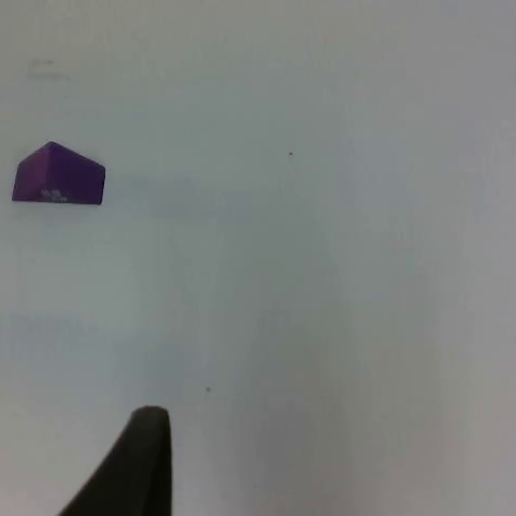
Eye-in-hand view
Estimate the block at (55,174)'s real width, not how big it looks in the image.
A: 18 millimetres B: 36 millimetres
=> B
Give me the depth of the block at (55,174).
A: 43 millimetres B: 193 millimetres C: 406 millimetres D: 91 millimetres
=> C
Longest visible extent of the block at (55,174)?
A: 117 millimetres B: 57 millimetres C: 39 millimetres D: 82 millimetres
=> B
